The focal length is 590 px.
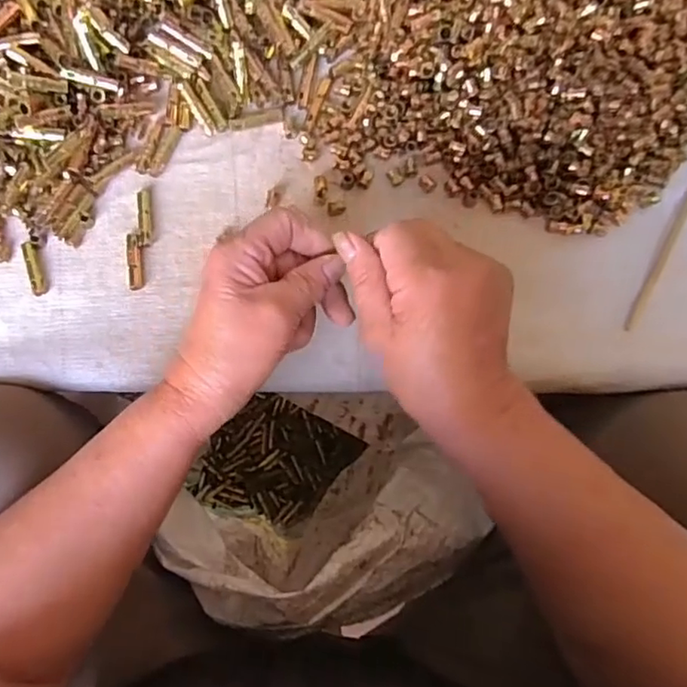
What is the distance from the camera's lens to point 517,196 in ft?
1.46

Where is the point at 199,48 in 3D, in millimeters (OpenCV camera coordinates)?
(-105, -205, 425)

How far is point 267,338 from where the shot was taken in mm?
323

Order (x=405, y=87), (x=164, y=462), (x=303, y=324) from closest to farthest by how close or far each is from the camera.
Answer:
(x=164, y=462) → (x=303, y=324) → (x=405, y=87)

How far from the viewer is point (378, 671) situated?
15.10 inches

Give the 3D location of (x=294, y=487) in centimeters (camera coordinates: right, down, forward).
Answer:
(-6.8, 19.0, 76.0)

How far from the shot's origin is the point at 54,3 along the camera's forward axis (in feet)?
1.31

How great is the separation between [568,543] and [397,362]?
0.14 m

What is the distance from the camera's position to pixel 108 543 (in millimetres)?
303

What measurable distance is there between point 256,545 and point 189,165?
15.38 inches

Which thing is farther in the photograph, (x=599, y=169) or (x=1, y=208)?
(x=599, y=169)

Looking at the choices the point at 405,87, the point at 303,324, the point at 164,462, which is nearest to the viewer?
the point at 164,462

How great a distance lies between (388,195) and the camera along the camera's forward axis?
1.460ft

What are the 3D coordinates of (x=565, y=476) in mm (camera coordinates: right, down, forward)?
(120, 76, 350)

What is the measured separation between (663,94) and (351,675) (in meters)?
0.42

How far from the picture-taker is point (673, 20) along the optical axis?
43.5cm

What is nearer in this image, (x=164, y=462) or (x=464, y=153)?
(x=164, y=462)

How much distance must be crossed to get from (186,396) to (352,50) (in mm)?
285

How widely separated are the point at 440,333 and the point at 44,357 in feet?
0.89

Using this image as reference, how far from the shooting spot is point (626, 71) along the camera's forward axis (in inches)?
16.67

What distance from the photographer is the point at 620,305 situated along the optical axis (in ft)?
1.47

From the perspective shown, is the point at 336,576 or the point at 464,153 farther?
the point at 464,153

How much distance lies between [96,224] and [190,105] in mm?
108
